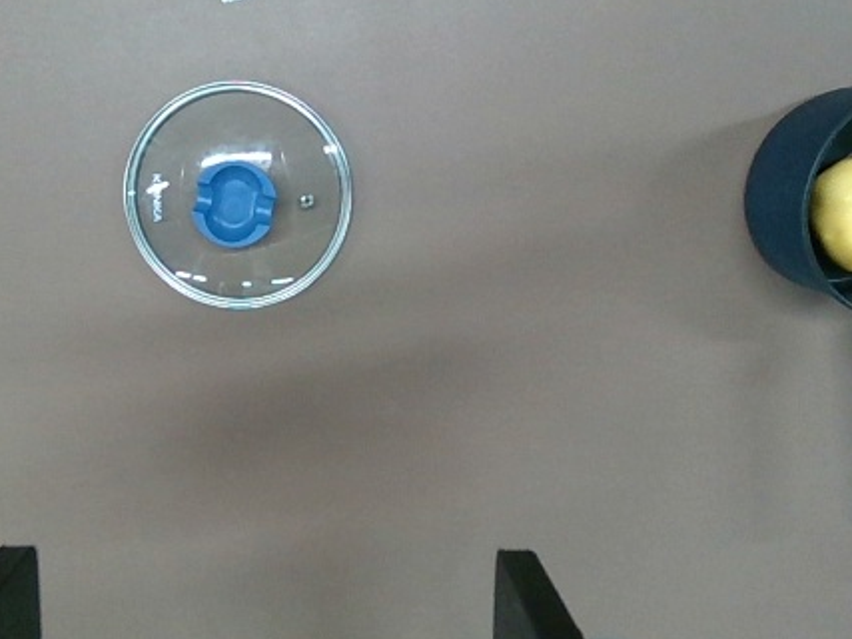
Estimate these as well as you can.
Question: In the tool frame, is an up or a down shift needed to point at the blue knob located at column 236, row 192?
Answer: up

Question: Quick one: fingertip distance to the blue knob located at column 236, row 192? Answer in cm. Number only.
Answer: 38.8

